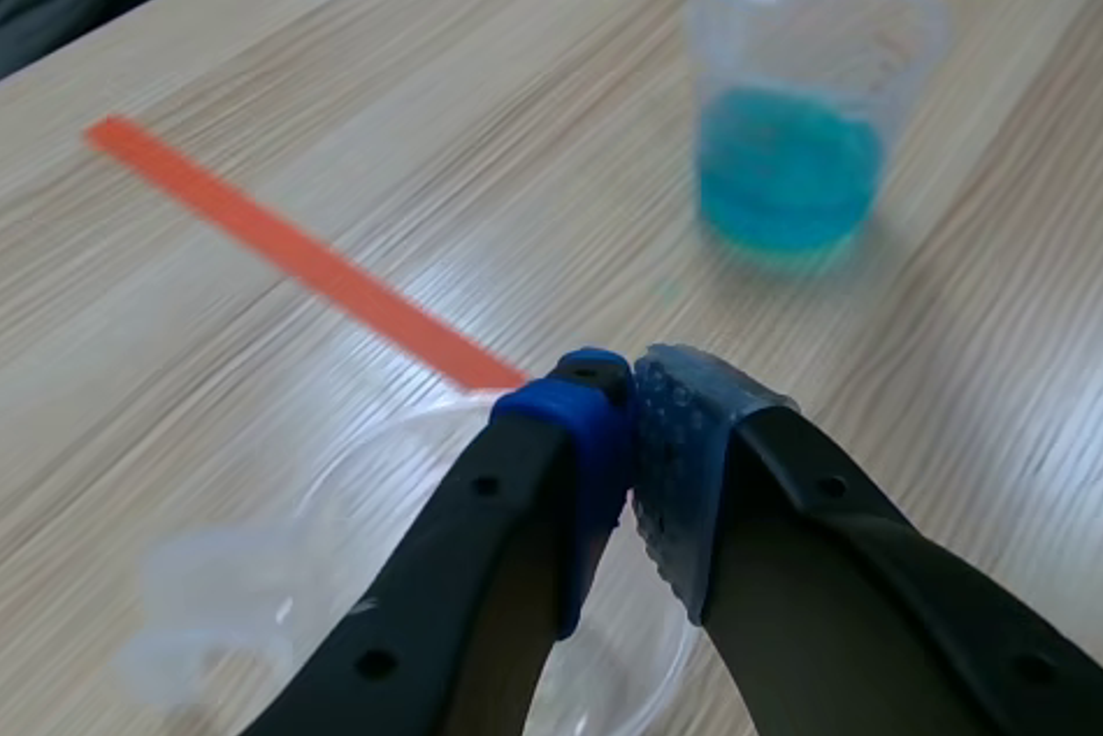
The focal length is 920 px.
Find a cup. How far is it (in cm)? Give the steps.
Location: (813, 52)
Endpoints: (693, 55), (893, 145)
Span in pixels = √((893 − 693)² + (145 − 55)²) = 219 px
True span ≈ 8.5 cm
Depth = focal length × true span / span in pixels = 920 × 8.5 / 219 = 35.7 cm
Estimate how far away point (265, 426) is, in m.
0.321
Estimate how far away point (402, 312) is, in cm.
35.3
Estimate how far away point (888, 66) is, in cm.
35.9
